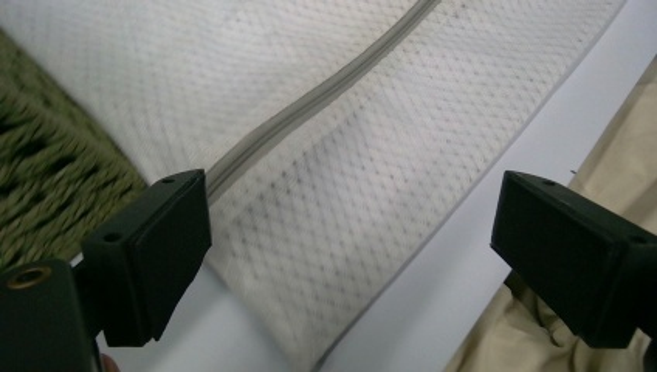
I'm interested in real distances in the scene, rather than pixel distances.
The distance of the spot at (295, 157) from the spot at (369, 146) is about 38 millimetres.
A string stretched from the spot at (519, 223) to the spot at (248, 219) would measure 112 millimetres.
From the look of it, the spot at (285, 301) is 148 millimetres from the camera.
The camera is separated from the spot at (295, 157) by 169 millimetres.
